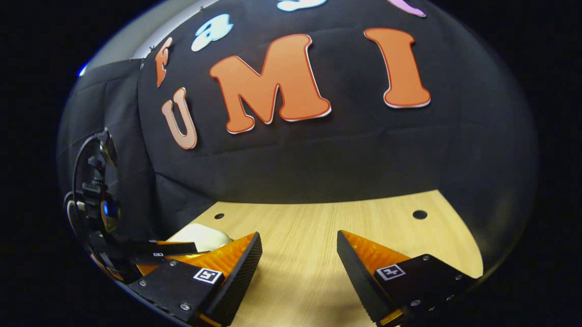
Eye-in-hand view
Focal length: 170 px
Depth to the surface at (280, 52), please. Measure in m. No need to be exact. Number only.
0.37
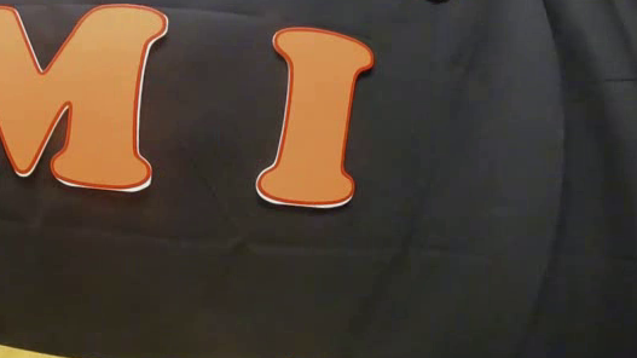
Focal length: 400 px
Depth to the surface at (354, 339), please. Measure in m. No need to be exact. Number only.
0.67
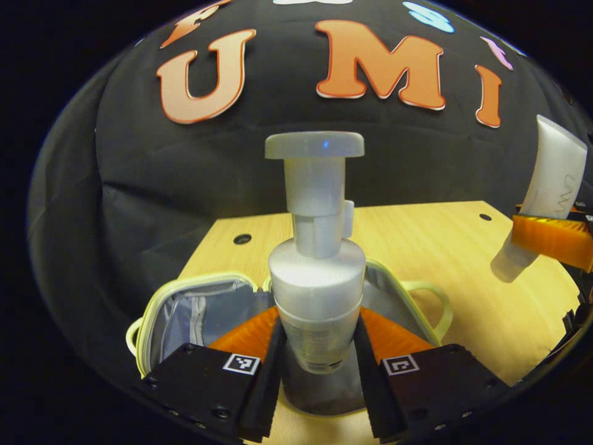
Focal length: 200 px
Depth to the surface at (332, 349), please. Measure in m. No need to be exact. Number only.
0.10
